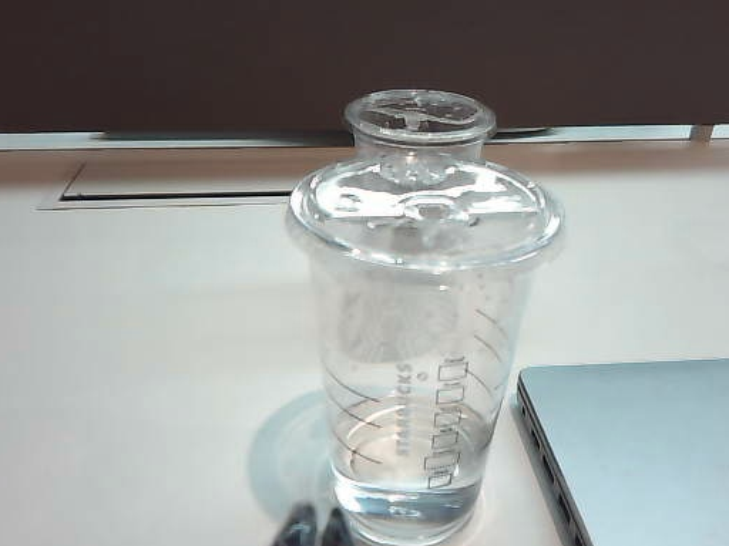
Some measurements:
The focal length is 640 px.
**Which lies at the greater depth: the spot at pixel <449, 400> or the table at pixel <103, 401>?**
The table at pixel <103, 401>, it's more distant.

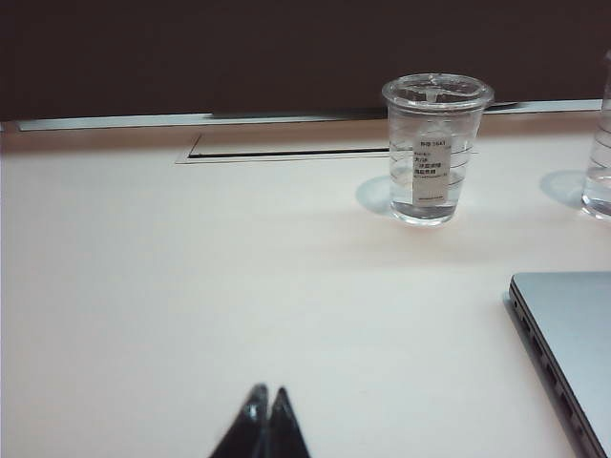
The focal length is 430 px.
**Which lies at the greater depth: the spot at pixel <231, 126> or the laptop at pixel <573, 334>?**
The spot at pixel <231, 126>, it's more distant.

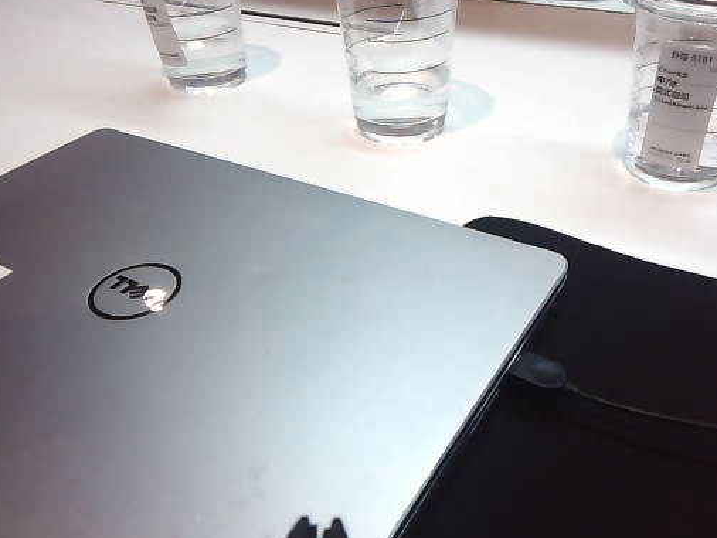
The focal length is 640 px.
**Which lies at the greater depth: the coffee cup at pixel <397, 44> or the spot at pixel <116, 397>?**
The coffee cup at pixel <397, 44>, it's more distant.

